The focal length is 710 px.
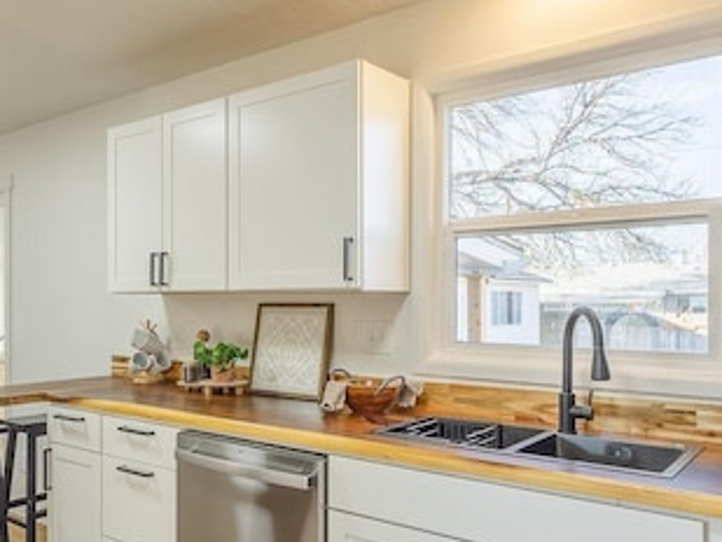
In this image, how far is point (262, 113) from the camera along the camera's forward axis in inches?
107

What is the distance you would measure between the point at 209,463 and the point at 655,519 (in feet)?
4.22

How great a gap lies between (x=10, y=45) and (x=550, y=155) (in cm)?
220

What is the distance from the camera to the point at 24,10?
2.53 meters

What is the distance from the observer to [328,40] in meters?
2.98

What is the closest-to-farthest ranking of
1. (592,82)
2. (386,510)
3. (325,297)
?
1. (386,510)
2. (592,82)
3. (325,297)

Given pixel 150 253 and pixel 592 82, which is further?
pixel 150 253

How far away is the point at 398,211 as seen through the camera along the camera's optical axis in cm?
264

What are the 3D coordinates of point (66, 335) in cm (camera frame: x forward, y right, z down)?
(389, -170, 37)

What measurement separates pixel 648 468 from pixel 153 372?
212cm

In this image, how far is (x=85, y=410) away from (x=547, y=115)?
6.65 ft

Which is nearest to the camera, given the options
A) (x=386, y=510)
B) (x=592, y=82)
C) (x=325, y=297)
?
(x=386, y=510)

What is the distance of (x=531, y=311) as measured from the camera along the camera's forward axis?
2.54 metres

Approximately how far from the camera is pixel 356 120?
2466mm

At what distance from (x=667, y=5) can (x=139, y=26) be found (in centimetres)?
183

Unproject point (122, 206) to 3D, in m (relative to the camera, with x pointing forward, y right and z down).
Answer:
(3.21, -1.12, -0.30)

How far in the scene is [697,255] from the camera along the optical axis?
2.27 metres

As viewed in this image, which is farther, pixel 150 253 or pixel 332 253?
pixel 150 253

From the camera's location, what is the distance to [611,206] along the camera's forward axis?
239 centimetres

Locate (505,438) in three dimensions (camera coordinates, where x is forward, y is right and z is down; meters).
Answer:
(2.31, 0.44, 0.53)

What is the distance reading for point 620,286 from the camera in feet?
7.82

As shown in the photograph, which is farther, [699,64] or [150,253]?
[150,253]

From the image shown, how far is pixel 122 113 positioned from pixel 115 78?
335 millimetres
